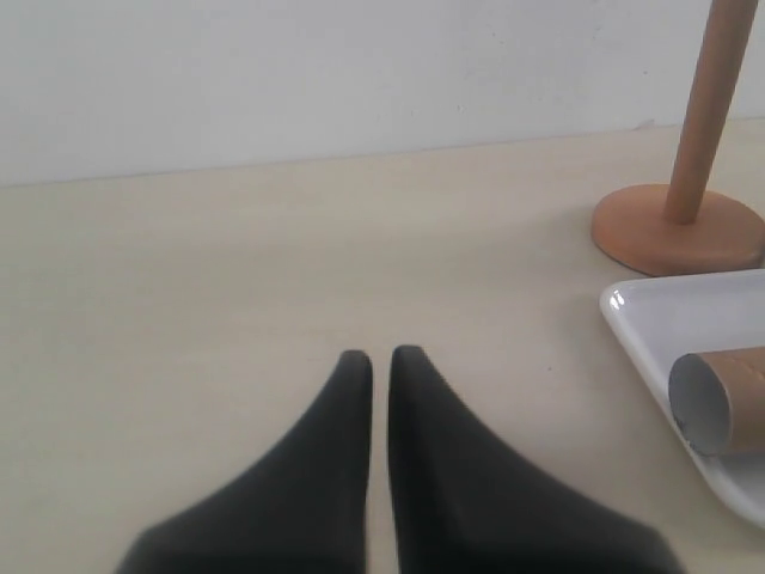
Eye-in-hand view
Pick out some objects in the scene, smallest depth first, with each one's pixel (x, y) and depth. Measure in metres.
brown cylinder: [717, 398]; 0.273 m
brown cylinder: [728, 26]; 0.394 m
white tray: [656, 321]; 0.400 m
brown stand: [677, 227]; 0.469 m

